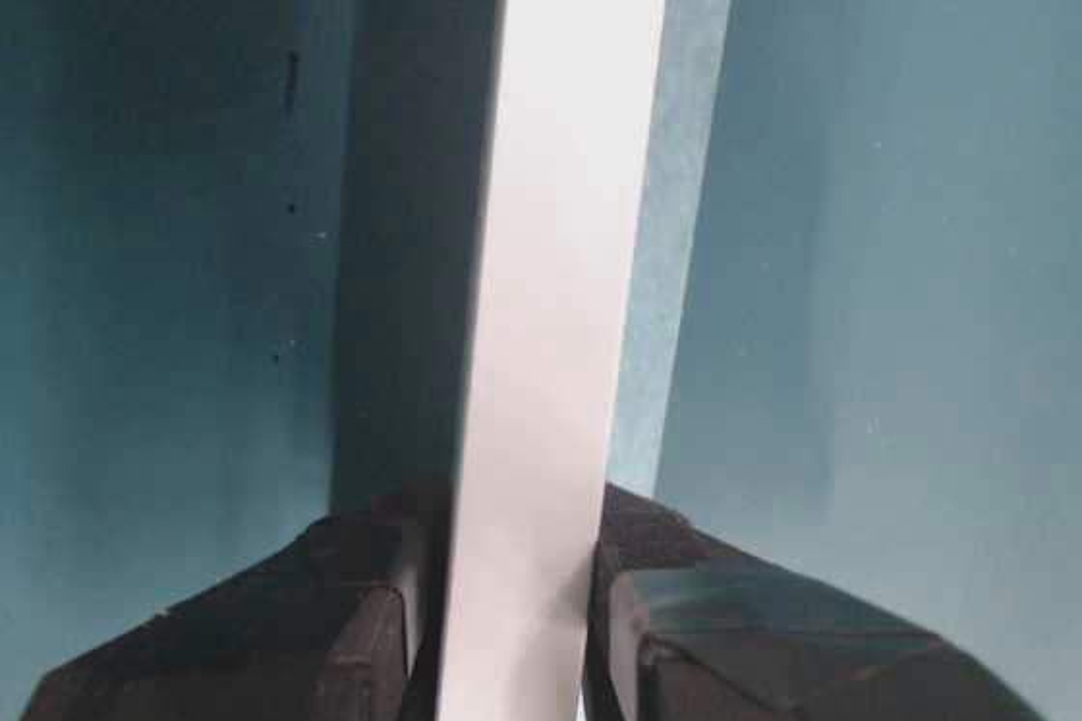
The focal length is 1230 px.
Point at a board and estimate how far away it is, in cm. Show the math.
Location: (565, 290)
Opposite edges: (464, 425), (610, 440)
Span in pixels = sqrt((610 - 464)^2 + (440 - 425)^2) = 147 px
True span: about 1.4 cm
Distance = focal length * true span / span in pixels = 1230 * 1.4 / 147 = 11.7 cm
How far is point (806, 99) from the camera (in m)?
0.15
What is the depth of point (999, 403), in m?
0.16
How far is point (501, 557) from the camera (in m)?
0.12
